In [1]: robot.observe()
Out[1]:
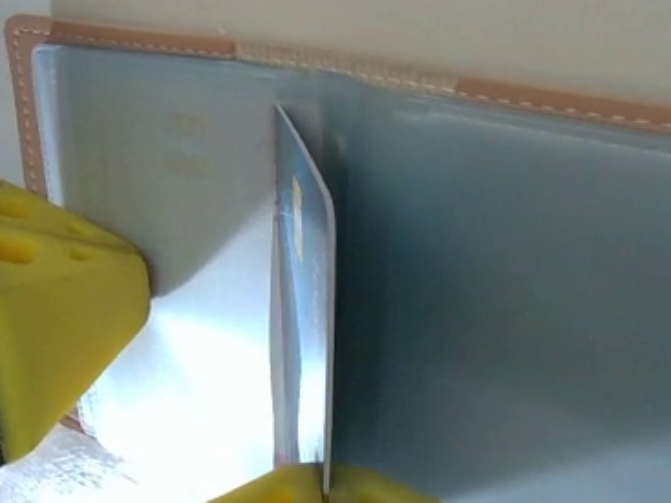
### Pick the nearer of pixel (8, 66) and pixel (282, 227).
pixel (282, 227)

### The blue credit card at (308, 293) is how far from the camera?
11.3cm

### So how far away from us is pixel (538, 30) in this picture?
9.8cm

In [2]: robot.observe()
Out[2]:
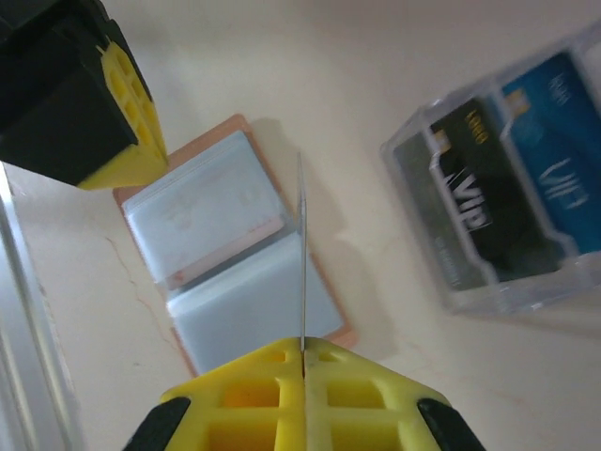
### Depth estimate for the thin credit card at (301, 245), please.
22.1cm

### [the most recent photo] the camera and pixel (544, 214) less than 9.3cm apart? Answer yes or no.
no

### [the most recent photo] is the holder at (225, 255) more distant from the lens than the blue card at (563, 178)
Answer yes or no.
yes

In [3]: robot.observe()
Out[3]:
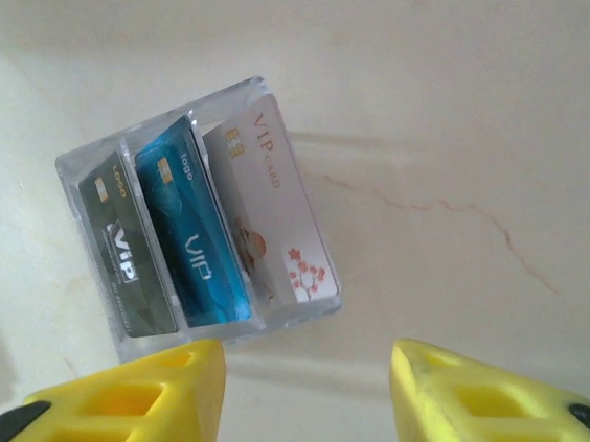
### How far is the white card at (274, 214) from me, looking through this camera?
17.4cm

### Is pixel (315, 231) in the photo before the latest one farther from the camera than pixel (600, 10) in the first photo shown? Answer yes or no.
yes

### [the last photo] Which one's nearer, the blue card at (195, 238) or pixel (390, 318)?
the blue card at (195, 238)

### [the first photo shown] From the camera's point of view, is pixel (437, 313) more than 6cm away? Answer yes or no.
yes

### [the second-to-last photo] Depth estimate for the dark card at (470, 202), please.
18.1cm

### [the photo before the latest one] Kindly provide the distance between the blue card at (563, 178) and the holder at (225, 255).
17.7cm

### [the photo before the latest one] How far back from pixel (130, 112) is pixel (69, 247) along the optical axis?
9.7cm

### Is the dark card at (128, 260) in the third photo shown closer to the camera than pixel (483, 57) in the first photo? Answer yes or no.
no

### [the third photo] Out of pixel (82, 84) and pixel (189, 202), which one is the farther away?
pixel (82, 84)

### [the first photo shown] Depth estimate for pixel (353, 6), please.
11.1cm

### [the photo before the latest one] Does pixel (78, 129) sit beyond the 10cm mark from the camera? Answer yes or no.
yes

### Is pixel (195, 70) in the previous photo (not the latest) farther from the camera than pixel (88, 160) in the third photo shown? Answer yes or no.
yes

